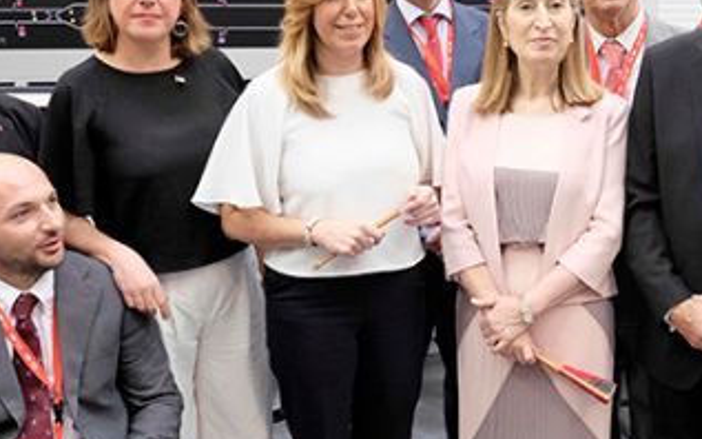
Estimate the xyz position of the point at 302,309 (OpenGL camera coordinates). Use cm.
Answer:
(-11, -21, -248)

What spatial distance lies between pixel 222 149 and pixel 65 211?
1.36ft

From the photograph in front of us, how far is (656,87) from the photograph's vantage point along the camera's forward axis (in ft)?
7.55

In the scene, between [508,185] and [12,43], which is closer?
[508,185]

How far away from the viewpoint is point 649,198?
2.31 meters

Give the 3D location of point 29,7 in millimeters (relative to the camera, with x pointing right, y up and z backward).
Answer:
(-1523, 1009, -5350)

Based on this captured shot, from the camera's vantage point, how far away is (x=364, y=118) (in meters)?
2.46

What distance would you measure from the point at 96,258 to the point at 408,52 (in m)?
1.19

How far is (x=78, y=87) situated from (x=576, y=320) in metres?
1.26

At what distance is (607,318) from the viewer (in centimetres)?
242

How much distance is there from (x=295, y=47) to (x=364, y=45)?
0.55 ft

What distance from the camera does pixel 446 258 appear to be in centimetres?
248

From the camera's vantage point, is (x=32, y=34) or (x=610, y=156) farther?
(x=32, y=34)

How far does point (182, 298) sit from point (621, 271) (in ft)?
3.49

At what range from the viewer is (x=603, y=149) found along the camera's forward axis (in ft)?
7.71

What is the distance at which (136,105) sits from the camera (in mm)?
2508

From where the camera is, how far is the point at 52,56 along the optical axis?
543 centimetres

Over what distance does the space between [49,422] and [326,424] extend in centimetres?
63

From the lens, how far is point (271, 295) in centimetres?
254

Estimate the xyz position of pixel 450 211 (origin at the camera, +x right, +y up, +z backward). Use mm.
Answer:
(240, 18, -2471)
